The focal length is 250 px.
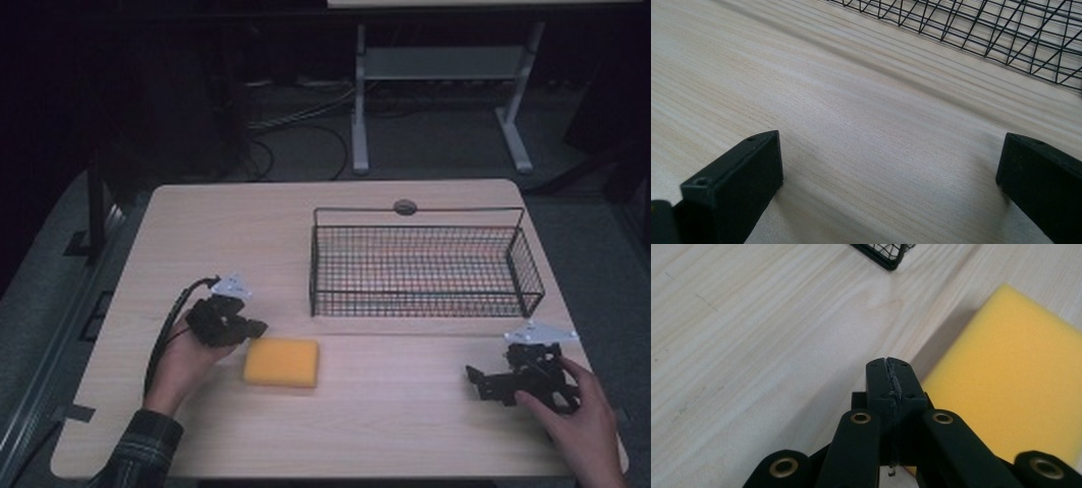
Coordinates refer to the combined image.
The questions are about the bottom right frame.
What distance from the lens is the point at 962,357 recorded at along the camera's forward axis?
0.390ft

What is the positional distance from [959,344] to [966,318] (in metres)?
0.04

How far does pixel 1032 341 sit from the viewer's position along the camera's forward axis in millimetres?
125

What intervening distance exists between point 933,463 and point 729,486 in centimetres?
10.1

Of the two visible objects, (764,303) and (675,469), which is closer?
(675,469)

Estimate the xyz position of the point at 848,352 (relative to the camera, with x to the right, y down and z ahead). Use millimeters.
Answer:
(-11, -8, 143)

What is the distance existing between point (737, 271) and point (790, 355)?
0.07 metres

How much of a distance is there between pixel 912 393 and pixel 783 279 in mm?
121

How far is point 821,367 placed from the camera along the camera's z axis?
5.45 inches

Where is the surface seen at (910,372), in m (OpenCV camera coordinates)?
(0.017, 0.003, 0.093)

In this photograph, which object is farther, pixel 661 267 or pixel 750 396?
pixel 661 267

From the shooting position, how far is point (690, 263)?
0.15m

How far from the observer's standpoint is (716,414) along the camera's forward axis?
12.5 cm

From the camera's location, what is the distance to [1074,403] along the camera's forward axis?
0.382ft

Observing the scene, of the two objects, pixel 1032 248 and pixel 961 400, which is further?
pixel 1032 248

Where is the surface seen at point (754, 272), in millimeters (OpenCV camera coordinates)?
(-72, -60, 156)

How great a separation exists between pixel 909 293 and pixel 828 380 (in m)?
0.08

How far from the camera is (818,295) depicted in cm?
15.4

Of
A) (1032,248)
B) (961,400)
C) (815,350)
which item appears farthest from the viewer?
(1032,248)

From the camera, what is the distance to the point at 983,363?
11.9 centimetres

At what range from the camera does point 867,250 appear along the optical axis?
0.545 ft

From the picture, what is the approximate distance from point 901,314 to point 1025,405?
83 mm

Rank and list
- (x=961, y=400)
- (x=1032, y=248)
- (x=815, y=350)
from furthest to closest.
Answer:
1. (x=1032, y=248)
2. (x=815, y=350)
3. (x=961, y=400)
